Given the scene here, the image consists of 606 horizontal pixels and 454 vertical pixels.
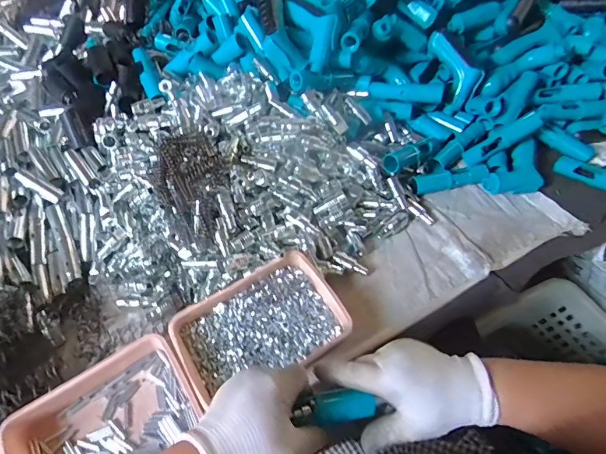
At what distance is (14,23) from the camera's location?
0.810m

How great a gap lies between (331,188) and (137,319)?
0.329 meters

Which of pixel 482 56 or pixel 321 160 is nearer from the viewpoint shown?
pixel 321 160

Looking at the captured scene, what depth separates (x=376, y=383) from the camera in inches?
14.50

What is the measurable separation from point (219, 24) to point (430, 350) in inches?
23.92

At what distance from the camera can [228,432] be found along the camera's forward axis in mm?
315

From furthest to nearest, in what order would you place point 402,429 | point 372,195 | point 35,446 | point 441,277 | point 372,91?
point 372,91 → point 372,195 → point 441,277 → point 35,446 → point 402,429

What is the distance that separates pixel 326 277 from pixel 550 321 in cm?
67.6

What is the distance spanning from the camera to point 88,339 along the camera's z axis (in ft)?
1.676

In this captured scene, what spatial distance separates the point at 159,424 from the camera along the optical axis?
1.485 feet

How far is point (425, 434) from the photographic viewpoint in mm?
368

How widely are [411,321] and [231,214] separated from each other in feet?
0.936

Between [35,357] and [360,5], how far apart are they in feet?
2.434

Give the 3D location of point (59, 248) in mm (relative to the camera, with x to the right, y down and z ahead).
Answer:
(-360, 32, 563)

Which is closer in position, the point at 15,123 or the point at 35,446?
the point at 35,446

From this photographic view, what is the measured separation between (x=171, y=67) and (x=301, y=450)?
0.615m

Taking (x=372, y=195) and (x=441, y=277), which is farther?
(x=372, y=195)

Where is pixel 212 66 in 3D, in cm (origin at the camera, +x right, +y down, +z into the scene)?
(-15.2, -26.7, 65.0)

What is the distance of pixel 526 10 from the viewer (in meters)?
0.700

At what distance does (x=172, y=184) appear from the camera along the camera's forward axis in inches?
21.03

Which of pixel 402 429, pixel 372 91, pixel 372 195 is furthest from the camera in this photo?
pixel 372 91

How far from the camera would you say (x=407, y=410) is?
1.207ft

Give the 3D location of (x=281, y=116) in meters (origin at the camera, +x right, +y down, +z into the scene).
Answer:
(-0.034, -0.171, 0.610)
